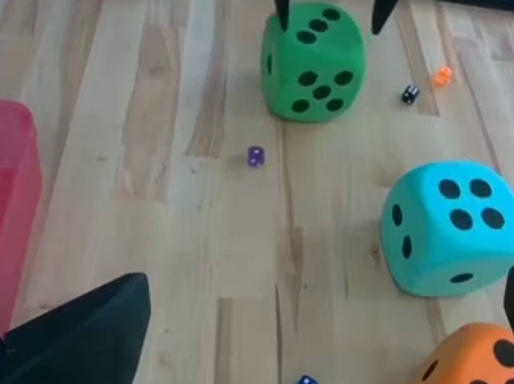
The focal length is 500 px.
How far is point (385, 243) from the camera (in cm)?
40.2
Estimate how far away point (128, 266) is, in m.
0.364
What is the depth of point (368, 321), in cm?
37.6
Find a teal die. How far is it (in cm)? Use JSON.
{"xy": [452, 214], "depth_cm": 34.3}
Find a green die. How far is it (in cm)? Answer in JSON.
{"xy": [314, 55], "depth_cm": 40.5}
